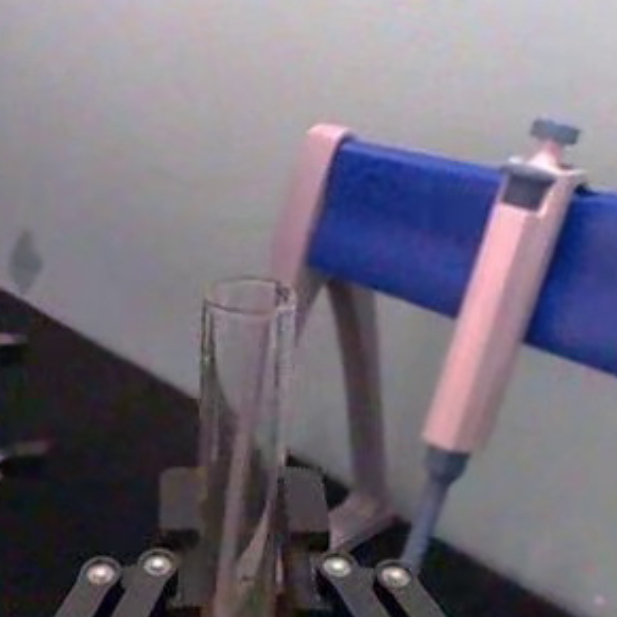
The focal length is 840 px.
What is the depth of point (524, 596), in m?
0.493
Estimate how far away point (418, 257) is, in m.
0.386
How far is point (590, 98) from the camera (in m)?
0.431
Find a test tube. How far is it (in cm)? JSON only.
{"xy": [261, 323], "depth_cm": 13.1}
